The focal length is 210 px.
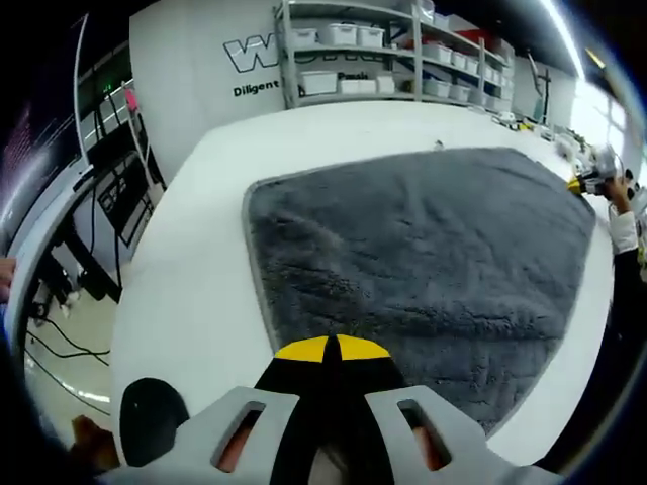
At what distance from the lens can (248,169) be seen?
0.329 meters

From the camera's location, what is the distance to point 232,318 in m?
0.134

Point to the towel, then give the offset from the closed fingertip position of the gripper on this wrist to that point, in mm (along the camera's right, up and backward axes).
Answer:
[426,253], offset (82, 41, -35)

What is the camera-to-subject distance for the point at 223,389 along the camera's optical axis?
9.6 cm

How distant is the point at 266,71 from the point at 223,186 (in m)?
2.467

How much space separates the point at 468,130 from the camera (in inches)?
19.54

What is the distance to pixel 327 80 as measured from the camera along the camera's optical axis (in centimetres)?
183.5

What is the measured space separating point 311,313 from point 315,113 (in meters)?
0.729

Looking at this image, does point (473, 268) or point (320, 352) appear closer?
point (320, 352)

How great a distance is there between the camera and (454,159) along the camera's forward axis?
0.304 metres

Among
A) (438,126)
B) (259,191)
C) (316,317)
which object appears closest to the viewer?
(316,317)

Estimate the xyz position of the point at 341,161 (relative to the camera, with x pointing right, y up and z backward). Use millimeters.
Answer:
(21, 122, -310)

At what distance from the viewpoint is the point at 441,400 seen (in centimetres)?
4.9

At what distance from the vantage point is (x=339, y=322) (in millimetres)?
125

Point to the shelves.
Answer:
(404,61)

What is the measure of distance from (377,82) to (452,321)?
280.0 centimetres

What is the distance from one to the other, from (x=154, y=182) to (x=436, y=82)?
382.3 centimetres

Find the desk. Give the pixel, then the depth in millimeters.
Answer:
(193, 293), 151 millimeters

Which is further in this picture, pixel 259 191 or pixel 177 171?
pixel 177 171

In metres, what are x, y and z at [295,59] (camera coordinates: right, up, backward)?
(-0.371, 2.135, -1.816)
